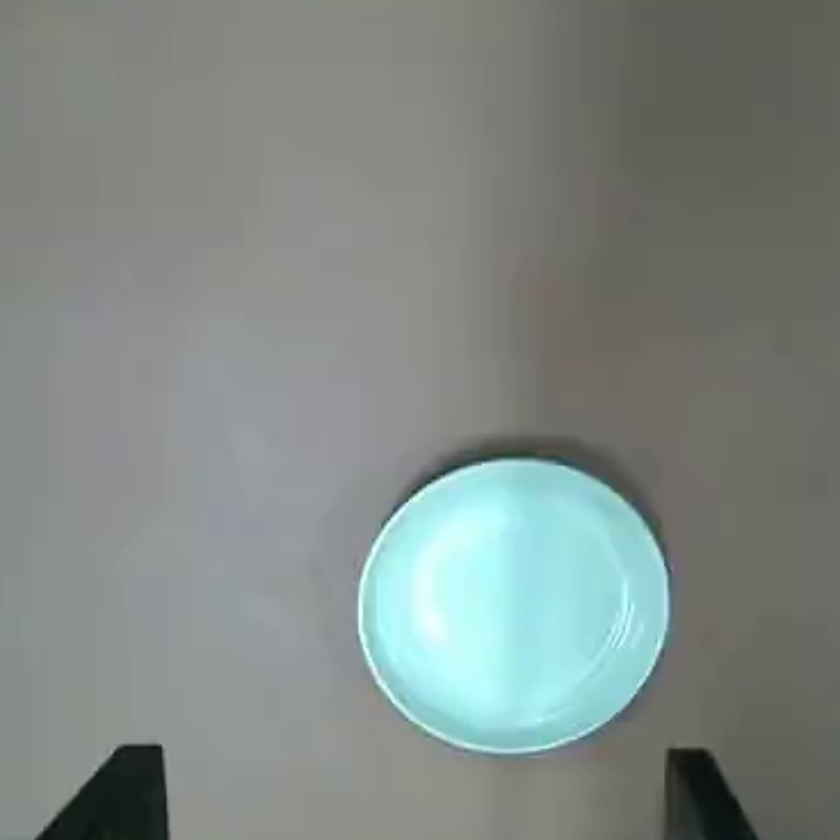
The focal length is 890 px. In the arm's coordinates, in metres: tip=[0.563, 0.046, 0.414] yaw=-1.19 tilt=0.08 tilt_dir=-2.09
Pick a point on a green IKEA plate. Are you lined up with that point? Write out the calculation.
Green IKEA plate: pixel (517, 592)
Where the gripper would land: (431, 432)
Error right in the picture ≈ 0.055 m
Error up in the picture ≈ -0.107 m
Picture right, in the arm's axes = (cos(yaw), sin(yaw)) = (cos(-1.19), sin(-1.19)) = (0.372, -0.928)
Picture up, in the arm's axes = (-sin(yaw), cos(yaw)) = (0.928, 0.372)
Move = error right * picture right + error up * picture up = 0.055 * (0.372, -0.928) + (-0.107) * (0.928, 0.372) = (-0.079, -0.091) m
Goal = tip + move = (0.563, 0.046) + (-0.079, -0.091) = (0.484, -0.045) m
Length of the move = sqrt((-0.079)^2 + (-0.091)^2) = 0.121 m
Lined up (within 0.02 m)? 0.121 >= 0.02, so no
